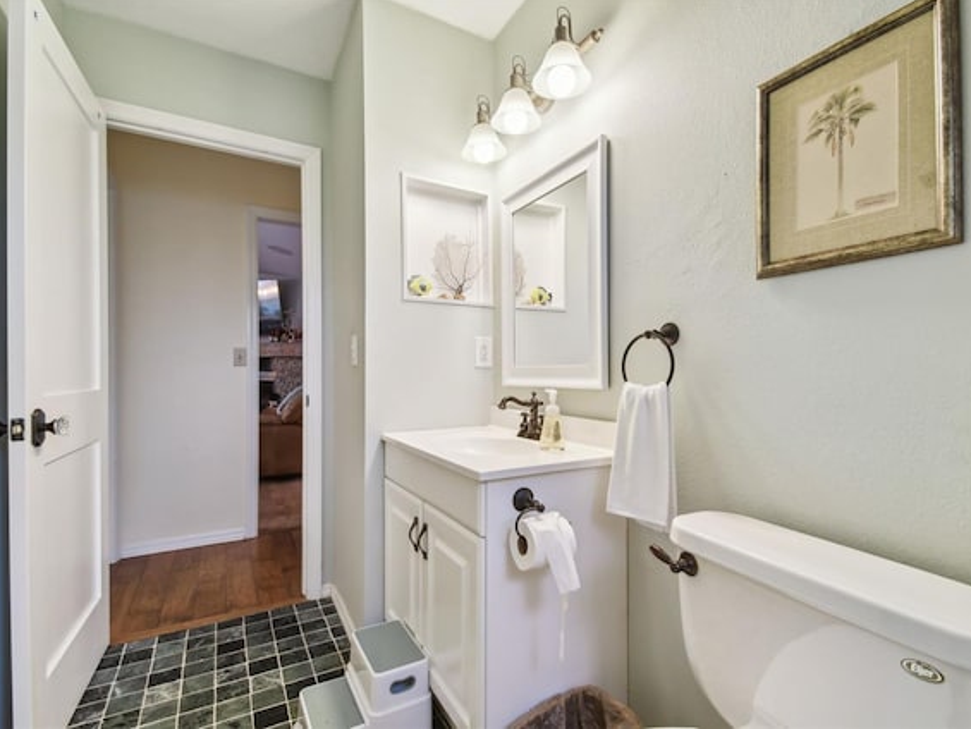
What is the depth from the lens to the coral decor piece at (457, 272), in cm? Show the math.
Opposite edges: (456, 235), (456, 300)
Physical size across the line of sight ~ 27.0 cm
Apparent size = 300 - 235 = 65 px
Focal length ~ 460 px
Distance = focal length * physical size / apparent size = 460 * 27.0 / 65 = 191.1 cm
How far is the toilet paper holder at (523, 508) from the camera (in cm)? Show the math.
Opposite edges: (520, 487), (525, 555)
Physical size across the line of sight ~ 16.3 cm
Apparent size = sqrt((525 - 520)**2 + (555 - 487)**2) = 68 px
Distance = focal length * physical size / apparent size = 460 * 16.3 / 68 = 110.3 cm
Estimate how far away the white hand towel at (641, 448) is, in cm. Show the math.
Opposite edges: (641, 384), (641, 523)
Physical size across the line of sight ~ 33.0 cm
Apparent size = 523 - 384 = 139 px
Distance = focal length * physical size / apparent size = 460 * 33.0 / 139 = 109.2 cm
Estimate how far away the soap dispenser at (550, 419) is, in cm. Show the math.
Opposite edges: (547, 389), (553, 450)
Physical size across the line of sight ~ 18.9 cm
Apparent size = sqrt((553 - 547)**2 + (450 - 389)**2) = 61 px
Distance = focal length * physical size / apparent size = 460 * 18.9 / 61 = 142.5 cm
